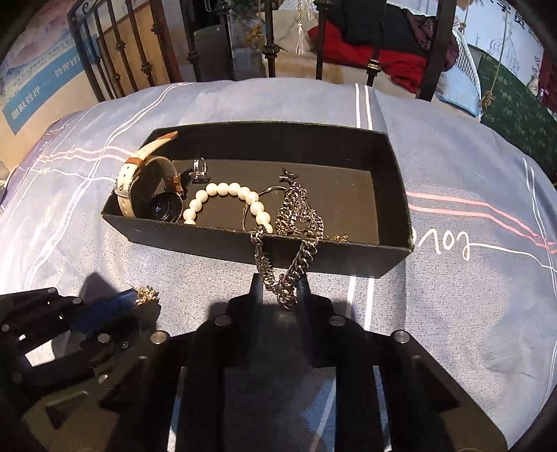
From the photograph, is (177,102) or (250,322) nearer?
(250,322)

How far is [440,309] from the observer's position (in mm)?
101

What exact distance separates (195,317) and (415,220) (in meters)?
0.17

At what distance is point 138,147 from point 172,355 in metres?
0.23

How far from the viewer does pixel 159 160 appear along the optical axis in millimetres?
132

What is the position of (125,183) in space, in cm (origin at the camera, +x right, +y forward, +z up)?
(-9.8, 11.0, 2.6)

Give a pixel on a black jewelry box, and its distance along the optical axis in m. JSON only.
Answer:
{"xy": [397, 195], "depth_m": 0.115}

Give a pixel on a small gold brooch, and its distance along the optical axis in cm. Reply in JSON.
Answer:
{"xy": [148, 294], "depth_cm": 12.4}

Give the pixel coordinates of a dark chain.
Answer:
(299,212)

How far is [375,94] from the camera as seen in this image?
0.23 meters

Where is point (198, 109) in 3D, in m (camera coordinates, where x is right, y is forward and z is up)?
(-0.099, 0.228, 0.145)

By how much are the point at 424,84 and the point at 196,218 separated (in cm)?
47.8

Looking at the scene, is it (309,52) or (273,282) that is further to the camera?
(309,52)

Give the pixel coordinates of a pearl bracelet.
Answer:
(226, 193)

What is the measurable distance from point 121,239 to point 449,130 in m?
0.38

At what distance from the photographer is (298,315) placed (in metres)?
0.12

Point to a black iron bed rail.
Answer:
[268,38]

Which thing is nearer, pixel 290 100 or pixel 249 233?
pixel 249 233

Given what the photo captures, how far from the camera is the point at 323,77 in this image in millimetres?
729

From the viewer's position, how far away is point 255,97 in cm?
23.5

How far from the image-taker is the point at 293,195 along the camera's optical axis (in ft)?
0.52

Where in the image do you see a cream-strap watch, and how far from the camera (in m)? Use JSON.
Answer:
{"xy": [126, 176], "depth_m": 0.111}

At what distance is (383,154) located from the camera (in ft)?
0.46
